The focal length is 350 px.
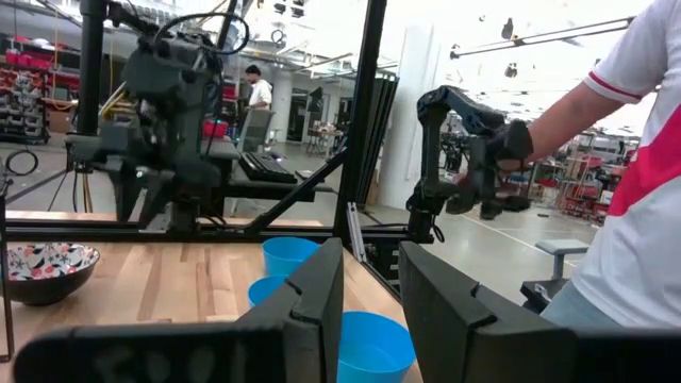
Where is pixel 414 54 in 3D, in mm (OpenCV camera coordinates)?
(706, -1386, 3427)

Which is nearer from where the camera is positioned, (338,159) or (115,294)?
(115,294)

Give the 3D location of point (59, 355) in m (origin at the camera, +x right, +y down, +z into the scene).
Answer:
(-0.030, 0.017, 0.036)

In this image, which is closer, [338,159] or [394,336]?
[394,336]

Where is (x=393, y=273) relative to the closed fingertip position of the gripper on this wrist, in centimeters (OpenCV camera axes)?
(9.6, 15.3, 62.9)

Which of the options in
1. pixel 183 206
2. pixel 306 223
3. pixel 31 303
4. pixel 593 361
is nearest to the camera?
pixel 593 361

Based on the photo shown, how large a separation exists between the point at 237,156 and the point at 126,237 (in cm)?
35.0

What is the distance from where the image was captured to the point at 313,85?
4073 mm

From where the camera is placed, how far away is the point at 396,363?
0.41 metres

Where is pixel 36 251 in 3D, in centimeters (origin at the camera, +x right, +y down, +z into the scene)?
(-42.2, 8.0, 46.9)

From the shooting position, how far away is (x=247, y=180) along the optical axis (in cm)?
82.4

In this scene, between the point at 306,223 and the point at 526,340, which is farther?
the point at 306,223

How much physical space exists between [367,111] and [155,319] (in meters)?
0.51

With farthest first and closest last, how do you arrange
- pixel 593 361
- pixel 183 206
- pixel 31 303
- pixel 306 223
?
pixel 306 223 > pixel 183 206 > pixel 31 303 > pixel 593 361

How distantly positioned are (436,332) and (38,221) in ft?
2.44

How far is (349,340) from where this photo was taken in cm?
43.6

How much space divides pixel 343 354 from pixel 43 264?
41.9cm

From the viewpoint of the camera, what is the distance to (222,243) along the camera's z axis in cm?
64.2

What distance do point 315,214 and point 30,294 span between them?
21.50 inches

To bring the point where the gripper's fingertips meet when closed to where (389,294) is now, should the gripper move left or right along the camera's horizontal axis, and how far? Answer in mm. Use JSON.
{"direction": "right", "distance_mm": 64}

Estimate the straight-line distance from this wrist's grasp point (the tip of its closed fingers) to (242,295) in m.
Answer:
0.44

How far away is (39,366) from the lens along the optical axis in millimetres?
36

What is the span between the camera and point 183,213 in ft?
2.09

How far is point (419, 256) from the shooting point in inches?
3.58

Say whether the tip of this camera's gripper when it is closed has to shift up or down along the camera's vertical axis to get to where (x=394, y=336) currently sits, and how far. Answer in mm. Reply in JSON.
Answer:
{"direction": "down", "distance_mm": 164}

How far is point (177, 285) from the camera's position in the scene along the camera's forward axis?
1.626ft

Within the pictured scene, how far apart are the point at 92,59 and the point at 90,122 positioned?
0.16m
